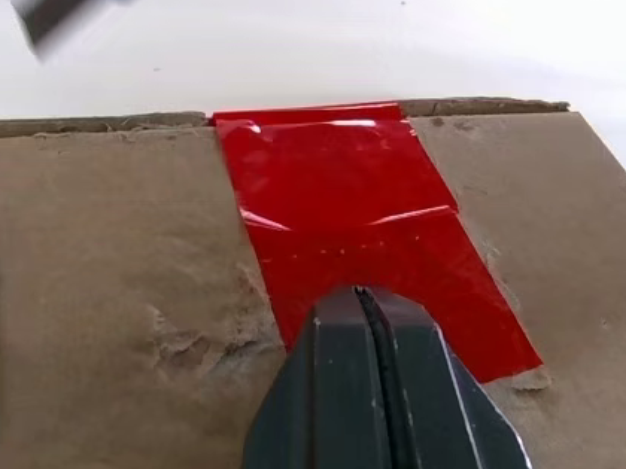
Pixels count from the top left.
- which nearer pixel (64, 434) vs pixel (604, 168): pixel (64, 434)
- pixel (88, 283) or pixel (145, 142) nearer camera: pixel (88, 283)
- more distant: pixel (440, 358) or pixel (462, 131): pixel (462, 131)
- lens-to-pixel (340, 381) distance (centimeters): 7
